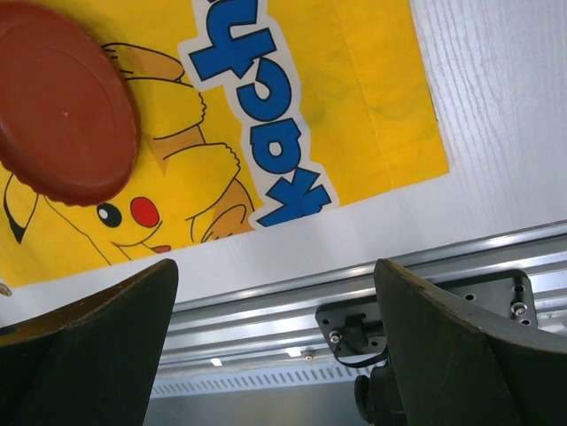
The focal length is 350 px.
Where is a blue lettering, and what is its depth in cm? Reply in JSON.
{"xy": [302, 200], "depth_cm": 31.2}
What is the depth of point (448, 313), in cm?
8.7
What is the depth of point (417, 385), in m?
0.10
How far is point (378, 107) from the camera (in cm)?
26.1
